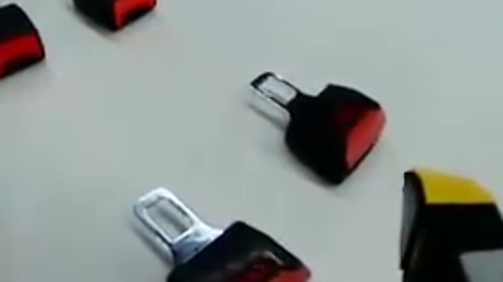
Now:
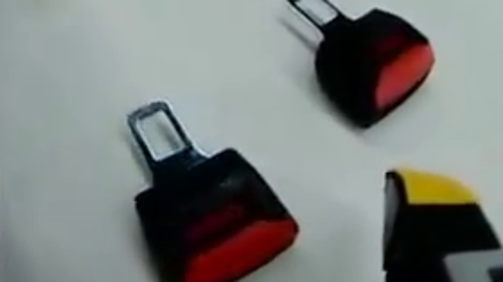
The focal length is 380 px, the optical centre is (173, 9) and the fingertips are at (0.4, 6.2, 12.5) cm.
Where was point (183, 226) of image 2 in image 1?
out of view
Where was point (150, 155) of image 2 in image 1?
[164, 239]
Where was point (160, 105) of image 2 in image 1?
[162, 194]
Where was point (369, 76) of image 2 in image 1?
[339, 142]
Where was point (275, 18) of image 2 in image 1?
[241, 102]
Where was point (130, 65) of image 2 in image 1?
[117, 157]
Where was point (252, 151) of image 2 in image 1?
[248, 220]
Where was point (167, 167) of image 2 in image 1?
[185, 247]
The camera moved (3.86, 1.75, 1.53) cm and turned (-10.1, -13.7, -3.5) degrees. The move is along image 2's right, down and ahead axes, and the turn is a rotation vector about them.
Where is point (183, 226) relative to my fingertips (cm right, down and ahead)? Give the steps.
Same point in image 1: out of view, so can't triangulate
Estimated depth ~ 11.4 cm
Right of the camera ~ 0.4 cm
Down from the camera ~ 7.4 cm
From the fingertips = (right, down, depth) - fingertips = (0.4, 7.4, 11.4) - (0.4, 6.2, 12.5) = (0.0, 1.2, -1.1) cm
Between the fingers? maybe
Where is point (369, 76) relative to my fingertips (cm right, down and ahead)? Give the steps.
Same point in image 1: (339, 142)
Lens distortion: noticeable, but triangulation still works here
Corrected for the turn = (339, 142) rotated by (10.1, 13.7, 3.5) degrees = (442, 97)
Parallax in x = 442 - 369 = 73 px
Pixels from centre = 442 - 173 = 269 px
Depth = (focal length * move right - pixels from centre * move ahead) / parallax = (380 * 3.86 - 269 * 1.53) / 73 = (1466.8 - 411.57) / 73 = 1055.23 / 73 = 14.5 cm
Right of the camera ~ 8.3 cm
Down from the camera ~ 2.8 cm
From the fingertips = (right, down, depth) - fingertips = (8.3, 2.8, 14.5) - (0.4, 6.2, 12.5) = (7.9, -3.4, 2.0) cm
Between the fingers? no
